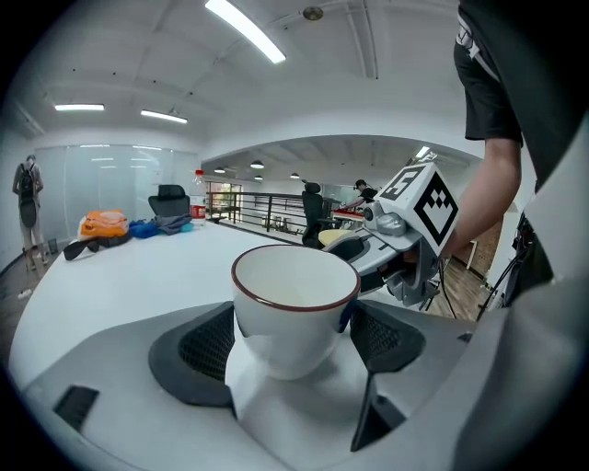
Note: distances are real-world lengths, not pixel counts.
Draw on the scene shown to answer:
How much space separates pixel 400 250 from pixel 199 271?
30.9 cm

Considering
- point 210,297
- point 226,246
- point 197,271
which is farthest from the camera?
point 226,246

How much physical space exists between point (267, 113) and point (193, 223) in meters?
3.547

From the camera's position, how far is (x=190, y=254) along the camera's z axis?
11.29 inches

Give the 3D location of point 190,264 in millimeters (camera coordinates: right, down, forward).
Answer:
(-220, 60, 246)

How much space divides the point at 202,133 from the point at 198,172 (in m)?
5.195

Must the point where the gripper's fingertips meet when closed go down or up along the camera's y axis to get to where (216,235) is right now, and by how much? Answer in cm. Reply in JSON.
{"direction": "up", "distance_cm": 5.3}

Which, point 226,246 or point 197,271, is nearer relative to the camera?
point 197,271

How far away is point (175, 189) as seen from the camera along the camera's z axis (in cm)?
118.5

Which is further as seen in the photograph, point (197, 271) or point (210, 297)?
point (197, 271)

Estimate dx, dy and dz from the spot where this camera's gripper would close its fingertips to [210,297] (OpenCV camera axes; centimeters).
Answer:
(-13.5, 3.9, 6.8)

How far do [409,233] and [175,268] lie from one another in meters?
0.370

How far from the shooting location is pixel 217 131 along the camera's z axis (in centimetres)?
336.6

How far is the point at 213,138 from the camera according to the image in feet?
11.485

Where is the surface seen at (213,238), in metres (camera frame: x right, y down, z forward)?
(-0.262, 0.010, 0.408)

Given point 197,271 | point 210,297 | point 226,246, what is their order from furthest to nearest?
point 226,246, point 197,271, point 210,297

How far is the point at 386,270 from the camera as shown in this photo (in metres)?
0.120

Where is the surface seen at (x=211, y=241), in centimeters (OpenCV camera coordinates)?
(-25.6, 1.7, 38.4)

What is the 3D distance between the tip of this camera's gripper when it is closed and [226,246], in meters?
0.331

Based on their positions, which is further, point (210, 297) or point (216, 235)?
point (216, 235)

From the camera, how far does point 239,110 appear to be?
284.7cm

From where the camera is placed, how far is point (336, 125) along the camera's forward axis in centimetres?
218.4

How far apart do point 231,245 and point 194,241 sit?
11.8 cm

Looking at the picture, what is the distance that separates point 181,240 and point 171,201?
1348 millimetres

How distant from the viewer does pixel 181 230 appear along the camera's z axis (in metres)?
0.420

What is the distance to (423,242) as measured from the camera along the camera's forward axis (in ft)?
0.329
